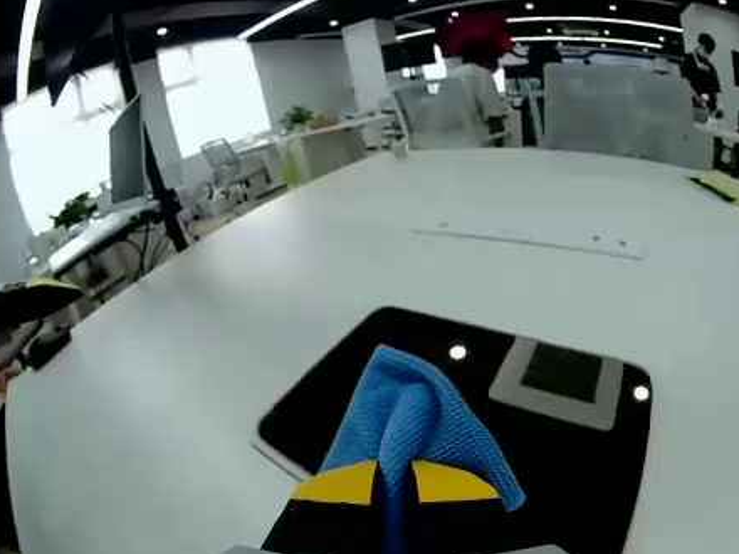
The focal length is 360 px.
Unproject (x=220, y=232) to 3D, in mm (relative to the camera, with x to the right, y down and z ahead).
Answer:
(-308, -96, 687)

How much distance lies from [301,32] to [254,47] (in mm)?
1009

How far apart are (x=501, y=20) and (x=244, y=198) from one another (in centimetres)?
317.3

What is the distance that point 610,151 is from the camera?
75.6cm

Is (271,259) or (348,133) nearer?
(271,259)

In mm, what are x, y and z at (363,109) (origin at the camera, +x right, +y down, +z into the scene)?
(-112, -2970, 5789)

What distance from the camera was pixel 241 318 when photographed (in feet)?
1.18

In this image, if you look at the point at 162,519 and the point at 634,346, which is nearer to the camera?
the point at 162,519

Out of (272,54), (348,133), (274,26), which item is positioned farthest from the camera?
(272,54)

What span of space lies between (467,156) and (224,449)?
2.794 feet

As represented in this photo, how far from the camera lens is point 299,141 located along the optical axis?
357.6cm

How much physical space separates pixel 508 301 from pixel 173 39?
5.57m

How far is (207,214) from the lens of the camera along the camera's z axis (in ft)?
13.38

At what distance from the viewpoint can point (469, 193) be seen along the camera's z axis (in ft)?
1.87

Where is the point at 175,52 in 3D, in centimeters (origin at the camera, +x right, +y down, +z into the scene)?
(-271.2, -321.4, 369.3)

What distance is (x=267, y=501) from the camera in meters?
0.17

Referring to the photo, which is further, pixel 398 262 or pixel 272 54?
pixel 272 54

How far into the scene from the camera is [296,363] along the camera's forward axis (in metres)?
0.28

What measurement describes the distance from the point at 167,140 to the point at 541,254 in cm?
493.5

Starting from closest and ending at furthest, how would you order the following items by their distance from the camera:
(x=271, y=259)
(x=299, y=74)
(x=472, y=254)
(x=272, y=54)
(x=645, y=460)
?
(x=645, y=460), (x=472, y=254), (x=271, y=259), (x=272, y=54), (x=299, y=74)

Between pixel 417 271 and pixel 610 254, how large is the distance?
0.715 feet

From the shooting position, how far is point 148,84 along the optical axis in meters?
3.56

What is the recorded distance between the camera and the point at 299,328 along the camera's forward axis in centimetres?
31.8
